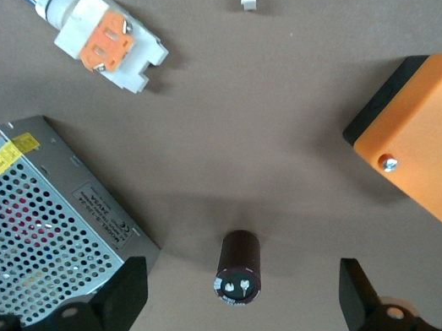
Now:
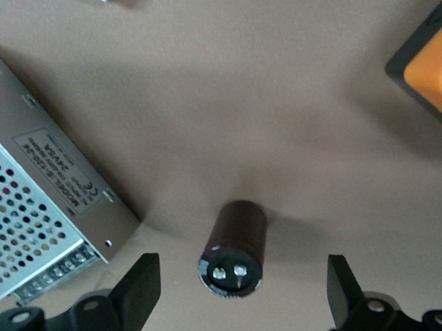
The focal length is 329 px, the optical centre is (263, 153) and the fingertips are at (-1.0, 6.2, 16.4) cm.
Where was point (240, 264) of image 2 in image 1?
[244, 279]
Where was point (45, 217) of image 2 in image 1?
[96, 252]
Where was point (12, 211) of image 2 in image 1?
[70, 248]
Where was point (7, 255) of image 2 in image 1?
[63, 282]
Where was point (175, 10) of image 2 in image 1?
[189, 94]
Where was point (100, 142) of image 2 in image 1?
[129, 190]
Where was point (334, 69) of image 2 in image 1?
[305, 135]
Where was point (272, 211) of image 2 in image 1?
[263, 237]
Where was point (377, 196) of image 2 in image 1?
[340, 223]
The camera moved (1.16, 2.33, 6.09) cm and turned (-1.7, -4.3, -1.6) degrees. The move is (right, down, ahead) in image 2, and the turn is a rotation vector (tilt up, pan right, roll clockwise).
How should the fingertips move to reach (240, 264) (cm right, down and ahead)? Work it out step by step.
Same point in image 1: (244, 279)
Lens distortion: small
With the camera's turn undone = (244, 279) rotated by (1.7, 4.3, 1.6) degrees = (265, 267)
Shift in x = 265 − 240 = 25 px
Pixels from centre = 265 − 263 = 2 px
Depth = (focal length × move right − pixels from centre × move ahead) ÷ shift = (329 × 1.16 − 2 × 6.09) ÷ 25 = (381.64 − 12.18) ÷ 25 = 369.46 ÷ 25 = 14.8 cm
Right of the camera = (x − centre x) × depth ÷ focal length = (240 − 263) × 14.8 ÷ 329 = -1.0 cm
Down from the camera = (y − centre y) × depth ÷ focal length = (264 − 153) × 14.8 ÷ 329 = 5.0 cm
From the fingertips = (right, down, depth) − fingertips = (-1.0, 5.0, 14.8) − (-1.0, 6.2, 16.4) = (0.0, -1.2, -1.6) cm
Between the fingers? maybe
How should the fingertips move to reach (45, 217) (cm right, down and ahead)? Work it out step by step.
Same point in image 1: (96, 252)
Lens distortion: small
With the camera's turn undone = (96, 252) rotated by (1.7, 4.3, 1.6) degrees = (125, 234)
Shift in x = 125 − 45 = 80 px
Pixels from centre = 125 − 263 = -138 px
Depth = (focal length × move right − pixels from centre × move ahead) ÷ shift = (329 × 1.16 − (-138) × 6.09) ÷ 80 = (381.64 − (-840.42)) ÷ 80 = 1222.06 ÷ 80 = 15.3 cm
Right of the camera = (x − centre x) × depth ÷ focal length = (45 − 263) × 15.3 ÷ 329 = -10.1 cm
Down from the camera = (y − centre y) × depth ÷ focal length = (217 − 153) × 15.3 ÷ 329 = 3.0 cm
From the fingertips = (right, down, depth) − fingertips = (-10.1, 3.0, 15.3) − (-1.0, 6.2, 16.4) = (-9.1, -3.2, -1.1) cm
Between the fingers? no
